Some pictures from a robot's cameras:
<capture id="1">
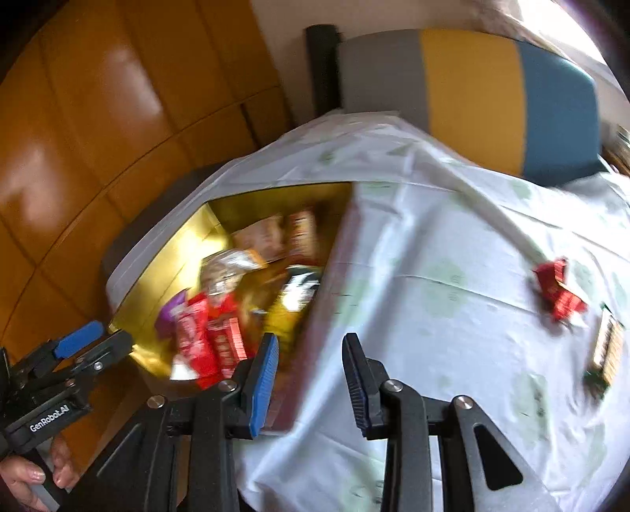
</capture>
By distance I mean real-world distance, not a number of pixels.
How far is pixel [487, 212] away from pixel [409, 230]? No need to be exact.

12 cm

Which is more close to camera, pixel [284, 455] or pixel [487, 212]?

pixel [284, 455]

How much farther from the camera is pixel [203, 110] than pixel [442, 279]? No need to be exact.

62 cm

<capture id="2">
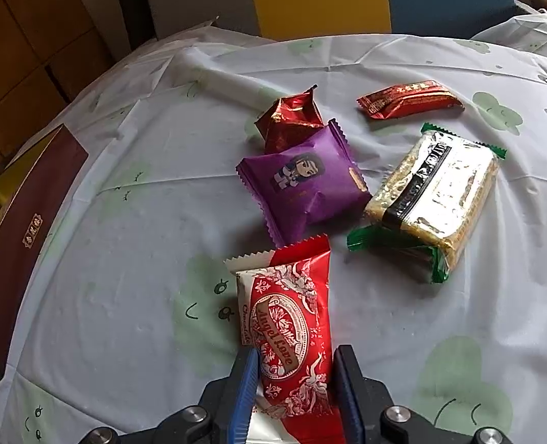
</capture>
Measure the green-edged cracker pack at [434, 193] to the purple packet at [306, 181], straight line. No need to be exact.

6 cm

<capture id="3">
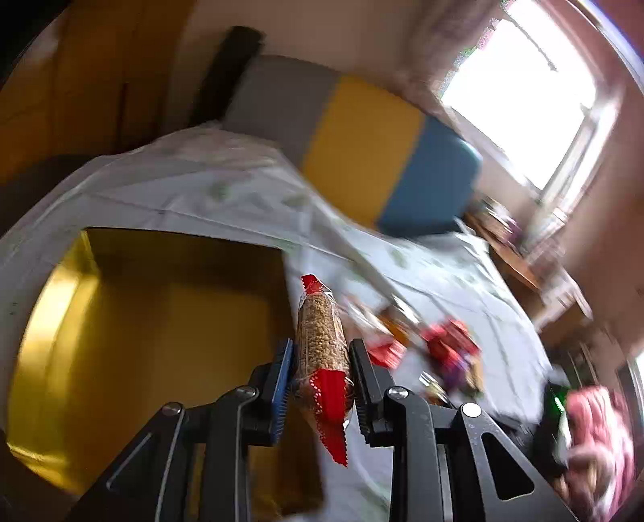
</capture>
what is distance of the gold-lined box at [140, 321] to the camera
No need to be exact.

22 cm

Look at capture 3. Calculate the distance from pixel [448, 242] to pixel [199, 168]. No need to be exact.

96 cm

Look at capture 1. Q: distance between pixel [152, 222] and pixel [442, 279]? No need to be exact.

73 cm

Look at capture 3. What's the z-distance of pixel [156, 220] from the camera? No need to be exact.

32 cm

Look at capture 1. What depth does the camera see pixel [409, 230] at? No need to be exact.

27 cm

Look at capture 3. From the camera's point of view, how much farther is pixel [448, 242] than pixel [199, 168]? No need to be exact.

49 cm

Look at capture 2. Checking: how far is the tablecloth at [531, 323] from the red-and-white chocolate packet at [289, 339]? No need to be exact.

11 cm

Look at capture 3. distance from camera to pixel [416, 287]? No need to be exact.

47 cm

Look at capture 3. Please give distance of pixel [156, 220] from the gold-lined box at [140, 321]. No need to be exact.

18 cm

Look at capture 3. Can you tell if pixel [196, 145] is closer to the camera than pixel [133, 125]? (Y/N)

Y

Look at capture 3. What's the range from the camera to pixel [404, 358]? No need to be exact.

33 cm

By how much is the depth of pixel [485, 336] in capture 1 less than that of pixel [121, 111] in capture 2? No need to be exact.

21 cm

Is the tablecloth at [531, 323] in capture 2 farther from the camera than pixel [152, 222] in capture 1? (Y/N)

N

